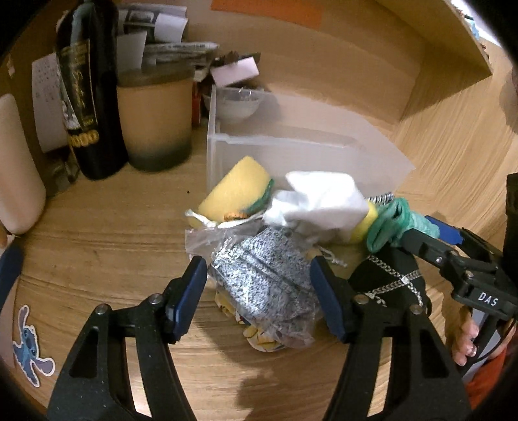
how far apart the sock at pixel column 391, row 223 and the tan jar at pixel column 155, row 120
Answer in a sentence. The sock at pixel column 391, row 223 and the tan jar at pixel column 155, row 120 sit about 9.4 inches from each other.
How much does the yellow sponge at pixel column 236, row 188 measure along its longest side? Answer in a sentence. In real life, the yellow sponge at pixel column 236, row 188 is about 2.0 inches long.
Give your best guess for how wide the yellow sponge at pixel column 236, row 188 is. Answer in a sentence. From the image, the width of the yellow sponge at pixel column 236, row 188 is estimated at 1.3 inches.
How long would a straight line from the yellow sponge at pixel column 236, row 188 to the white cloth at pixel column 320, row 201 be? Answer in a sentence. Taking depth into account, the yellow sponge at pixel column 236, row 188 and the white cloth at pixel column 320, row 201 are 2.2 inches apart.
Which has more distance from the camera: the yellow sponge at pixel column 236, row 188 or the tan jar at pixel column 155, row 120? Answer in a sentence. Of the tan jar at pixel column 155, row 120 and the yellow sponge at pixel column 236, row 188, the one with the larger depth is the tan jar.
